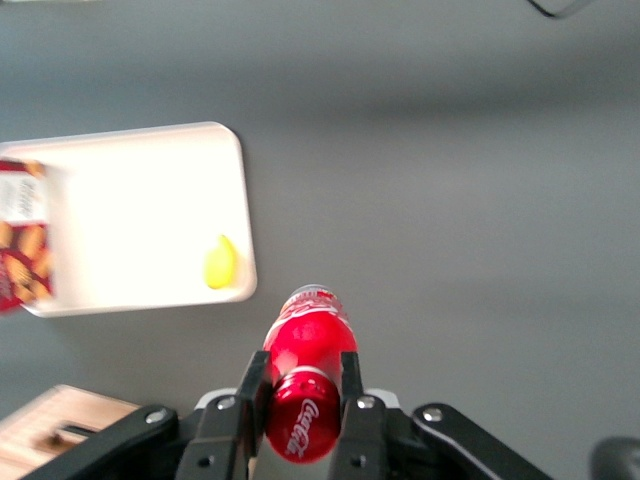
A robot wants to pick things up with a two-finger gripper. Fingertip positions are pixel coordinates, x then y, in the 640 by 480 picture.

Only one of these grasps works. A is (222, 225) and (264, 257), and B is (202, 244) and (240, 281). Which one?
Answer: B

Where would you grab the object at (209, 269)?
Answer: [[199, 265], [244, 255]]

